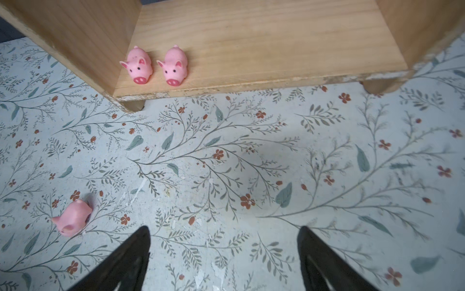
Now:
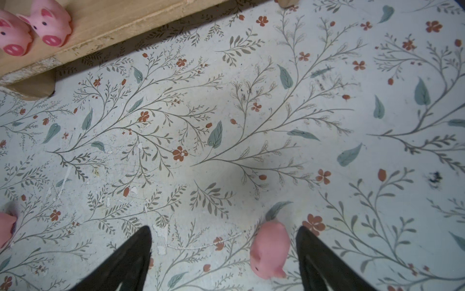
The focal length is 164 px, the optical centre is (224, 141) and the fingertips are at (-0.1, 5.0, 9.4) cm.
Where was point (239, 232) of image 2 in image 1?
out of view
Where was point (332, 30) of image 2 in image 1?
[417, 127]
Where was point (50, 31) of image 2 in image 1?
[175, 76]
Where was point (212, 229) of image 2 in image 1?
[268, 289]
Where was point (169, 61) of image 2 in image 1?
[249, 110]
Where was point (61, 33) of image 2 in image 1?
[181, 78]
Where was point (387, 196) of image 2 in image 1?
out of view
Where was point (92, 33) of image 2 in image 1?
[204, 82]
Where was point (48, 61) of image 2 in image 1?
[161, 94]
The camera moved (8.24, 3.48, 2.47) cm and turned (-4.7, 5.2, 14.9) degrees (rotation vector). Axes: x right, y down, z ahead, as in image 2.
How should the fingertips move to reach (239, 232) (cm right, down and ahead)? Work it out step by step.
Same point in image 1: out of view, so can't triangulate
Estimated depth ~ 17.3 cm
Right of the camera ~ 1.6 cm
Down from the camera ~ 9.0 cm
Offset = (right, down, depth) - fingertips = (1.6, 9.0, 17.3) - (-0.1, 5.0, 9.4) = (1.7, 4.0, 7.9) cm
If I closed now, would that point be between the fingertips? no
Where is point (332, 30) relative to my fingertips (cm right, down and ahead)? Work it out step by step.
Same point in image 1: (417, 127)
Lens distortion: small
Without the rotation = (417, 127) rotated by (4.7, -5.2, -14.9) degrees = (378, 71)
Shift in x = 378 - 332 = 46 px
Pixels from centre = 378 - 224 = 154 px
Depth = (focal length * move right - pixels from centre * move ahead) / shift = (164 * 8.24 - 154 * 2.47) / 46 = (1351.36 - 380.38) / 46 = 970.98 / 46 = 21.1 cm
Right of the camera ~ 14.0 cm
Down from the camera ~ -13.4 cm
Offset = (right, down, depth) - fingertips = (14.0, -13.4, 21.1) - (-0.1, 5.0, 9.4) = (14.1, -18.4, 11.7) cm
If I closed now, would that point be between the fingertips? no
